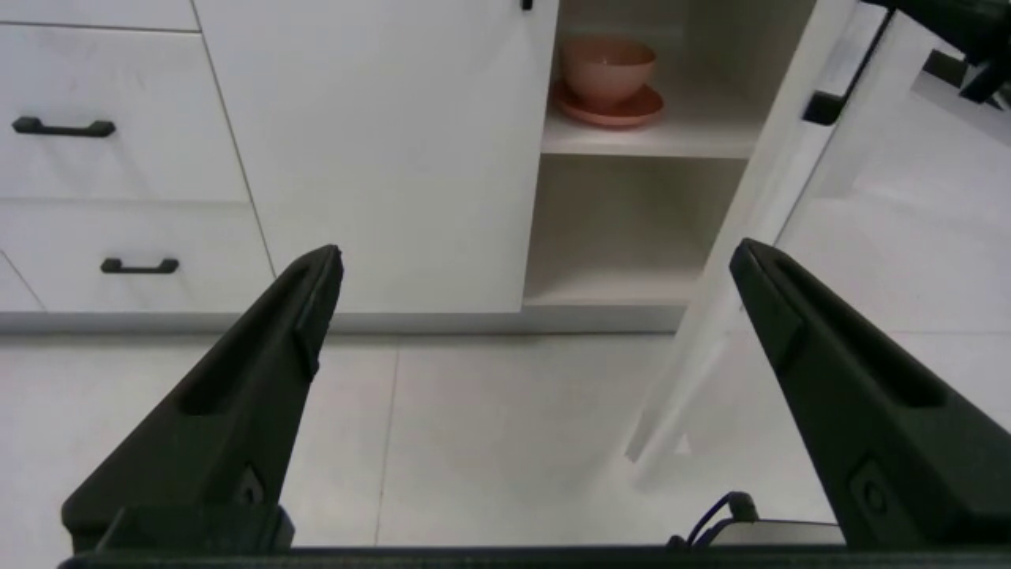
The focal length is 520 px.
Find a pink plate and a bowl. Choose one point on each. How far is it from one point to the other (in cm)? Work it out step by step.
Pink plate: pixel (634, 111), depth: about 75.0 cm
Bowl: pixel (605, 79), depth: about 72.6 cm
Offset across the image: about 5.8 cm
Depth offset = 75.0 - 72.6 = 2.4 cm
Total distance = sqrt(offset across the image^2 + depth offset^2) = sqrt(5.8^2 + 2.4^2) = 6.3 cm
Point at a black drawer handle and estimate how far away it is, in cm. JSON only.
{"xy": [29, 125], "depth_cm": 60.7}
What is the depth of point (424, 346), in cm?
92.7
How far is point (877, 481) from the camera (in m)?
0.080
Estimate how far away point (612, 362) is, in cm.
93.3
